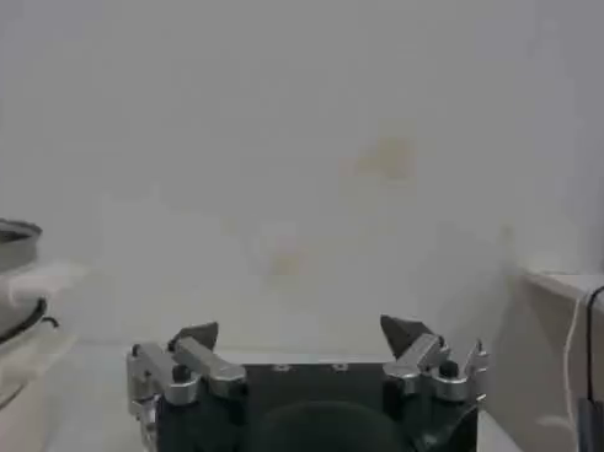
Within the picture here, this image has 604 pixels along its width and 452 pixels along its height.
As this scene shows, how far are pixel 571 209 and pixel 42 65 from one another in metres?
0.844

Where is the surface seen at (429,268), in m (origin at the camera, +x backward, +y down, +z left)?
(-0.649, 0.068, -0.203)

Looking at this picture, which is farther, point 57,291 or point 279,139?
point 279,139

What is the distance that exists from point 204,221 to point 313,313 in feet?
0.746

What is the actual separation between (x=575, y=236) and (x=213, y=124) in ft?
1.953

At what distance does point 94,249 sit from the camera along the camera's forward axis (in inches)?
24.43

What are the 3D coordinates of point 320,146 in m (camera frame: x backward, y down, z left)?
(-0.619, -0.121, -0.027)

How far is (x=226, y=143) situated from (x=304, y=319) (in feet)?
1.003

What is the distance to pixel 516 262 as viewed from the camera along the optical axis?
0.654 m

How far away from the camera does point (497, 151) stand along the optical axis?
0.631 meters

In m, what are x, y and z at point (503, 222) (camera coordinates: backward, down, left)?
(-0.645, -0.005, -0.316)

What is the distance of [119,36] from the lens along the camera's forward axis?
58.4cm

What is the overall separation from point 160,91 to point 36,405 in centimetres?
44.4

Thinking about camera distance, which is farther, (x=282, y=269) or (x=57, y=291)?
(x=282, y=269)

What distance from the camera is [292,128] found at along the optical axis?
2.013 feet

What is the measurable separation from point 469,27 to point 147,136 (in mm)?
510

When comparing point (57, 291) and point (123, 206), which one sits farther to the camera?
point (123, 206)

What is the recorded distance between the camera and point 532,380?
0.680 metres

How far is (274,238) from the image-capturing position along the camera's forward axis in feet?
2.075

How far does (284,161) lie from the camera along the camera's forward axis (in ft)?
2.031

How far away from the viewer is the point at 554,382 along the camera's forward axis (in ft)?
2.236
